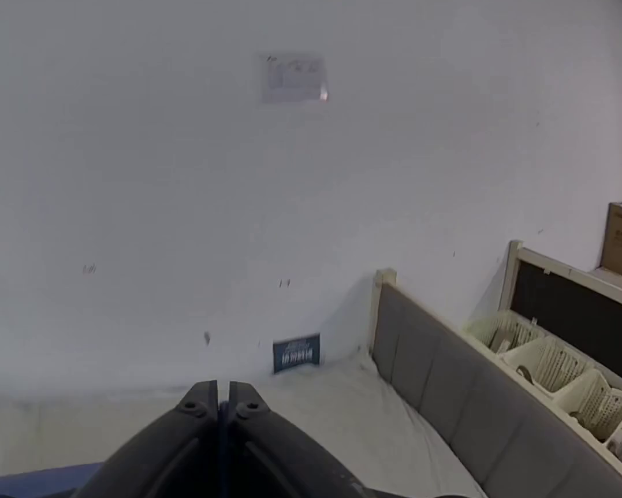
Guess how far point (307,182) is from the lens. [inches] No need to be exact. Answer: 43 inches
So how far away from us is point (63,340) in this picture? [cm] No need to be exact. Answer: 88 centimetres
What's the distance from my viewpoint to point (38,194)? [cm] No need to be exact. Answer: 75 centimetres
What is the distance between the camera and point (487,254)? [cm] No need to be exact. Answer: 155 centimetres
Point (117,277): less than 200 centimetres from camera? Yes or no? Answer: yes
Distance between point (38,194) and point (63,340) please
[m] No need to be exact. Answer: 0.52 metres
